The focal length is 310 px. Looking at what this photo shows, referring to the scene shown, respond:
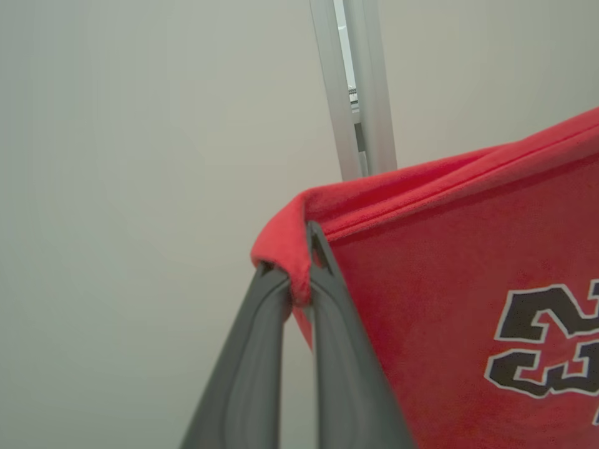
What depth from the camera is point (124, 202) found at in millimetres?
340

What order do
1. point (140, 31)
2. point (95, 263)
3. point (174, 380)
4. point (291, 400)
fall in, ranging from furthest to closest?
point (291, 400)
point (174, 380)
point (95, 263)
point (140, 31)

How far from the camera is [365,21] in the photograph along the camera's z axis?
0.382 m

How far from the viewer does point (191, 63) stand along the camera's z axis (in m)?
0.333

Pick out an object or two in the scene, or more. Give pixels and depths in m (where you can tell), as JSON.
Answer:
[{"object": "red garment", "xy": [449, 281]}, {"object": "slanting metal bar", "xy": [365, 86], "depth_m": 0.402}, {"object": "pale wall", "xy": [75, 187], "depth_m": 0.325}]

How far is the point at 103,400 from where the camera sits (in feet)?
1.264

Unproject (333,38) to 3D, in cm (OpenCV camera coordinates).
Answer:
(4.3, -23.7, 37.7)

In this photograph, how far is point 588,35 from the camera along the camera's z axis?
1.470 ft

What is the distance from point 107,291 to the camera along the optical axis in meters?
0.354

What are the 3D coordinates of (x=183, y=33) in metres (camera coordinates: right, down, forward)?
(-0.131, -0.216, 0.325)

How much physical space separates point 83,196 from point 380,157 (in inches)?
14.86

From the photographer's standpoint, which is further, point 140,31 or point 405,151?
point 405,151

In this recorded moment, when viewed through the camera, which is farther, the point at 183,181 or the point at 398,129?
the point at 398,129

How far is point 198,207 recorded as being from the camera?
361 mm

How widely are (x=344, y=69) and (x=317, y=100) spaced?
0.202 feet

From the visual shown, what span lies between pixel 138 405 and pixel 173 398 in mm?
47

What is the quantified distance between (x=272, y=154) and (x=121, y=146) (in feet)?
0.574

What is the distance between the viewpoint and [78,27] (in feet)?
0.974
